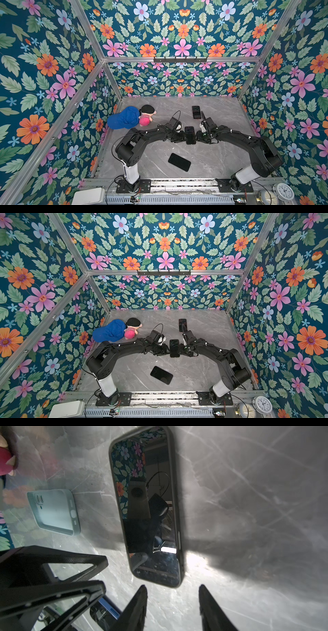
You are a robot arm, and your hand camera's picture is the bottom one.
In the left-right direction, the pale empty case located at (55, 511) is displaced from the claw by 22.0 cm left.
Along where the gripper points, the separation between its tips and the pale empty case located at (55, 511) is 14.7 cm.
